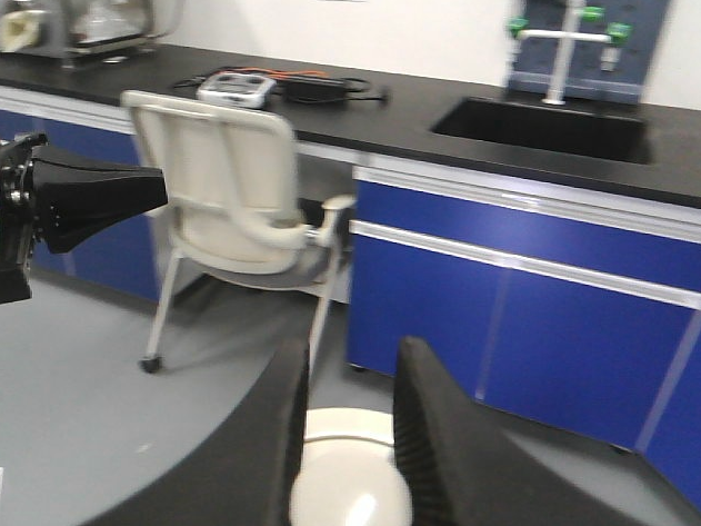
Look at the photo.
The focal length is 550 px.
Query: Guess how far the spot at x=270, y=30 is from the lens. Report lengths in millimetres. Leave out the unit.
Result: 1990
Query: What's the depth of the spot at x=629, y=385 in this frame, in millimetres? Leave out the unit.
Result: 1271
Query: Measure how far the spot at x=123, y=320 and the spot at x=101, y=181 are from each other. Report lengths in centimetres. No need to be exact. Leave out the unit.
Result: 174
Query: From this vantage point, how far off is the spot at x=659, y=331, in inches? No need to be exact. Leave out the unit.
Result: 47
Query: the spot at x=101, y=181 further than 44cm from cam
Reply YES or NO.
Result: NO
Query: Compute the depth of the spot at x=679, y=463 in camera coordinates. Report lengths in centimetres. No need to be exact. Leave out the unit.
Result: 126
